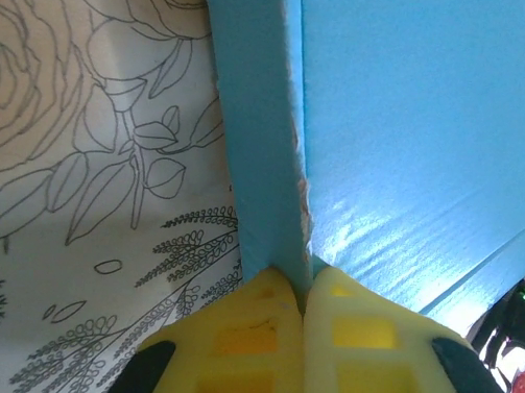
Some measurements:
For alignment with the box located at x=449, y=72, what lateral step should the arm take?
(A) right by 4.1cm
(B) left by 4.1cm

A

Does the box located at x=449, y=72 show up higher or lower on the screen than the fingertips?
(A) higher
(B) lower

A

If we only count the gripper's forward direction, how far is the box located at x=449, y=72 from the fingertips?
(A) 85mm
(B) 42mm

B

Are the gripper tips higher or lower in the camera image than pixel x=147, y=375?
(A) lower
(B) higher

B

